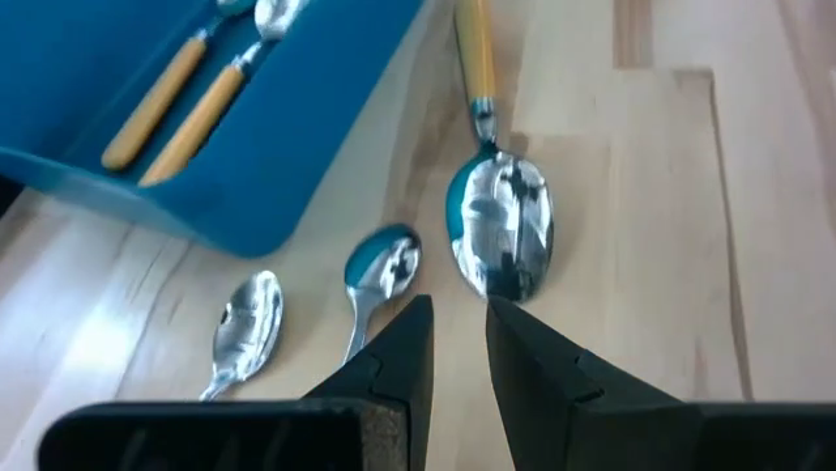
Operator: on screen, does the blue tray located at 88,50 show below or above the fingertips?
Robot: above
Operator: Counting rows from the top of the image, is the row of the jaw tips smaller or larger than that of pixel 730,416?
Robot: smaller
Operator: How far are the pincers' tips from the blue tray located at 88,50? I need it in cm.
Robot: 28.3 cm
